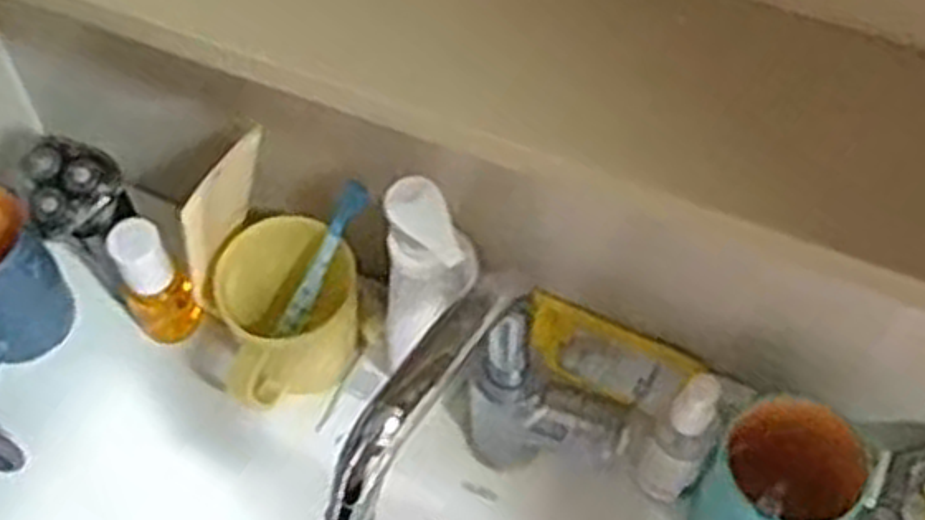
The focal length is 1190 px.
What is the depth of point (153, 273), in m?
0.758
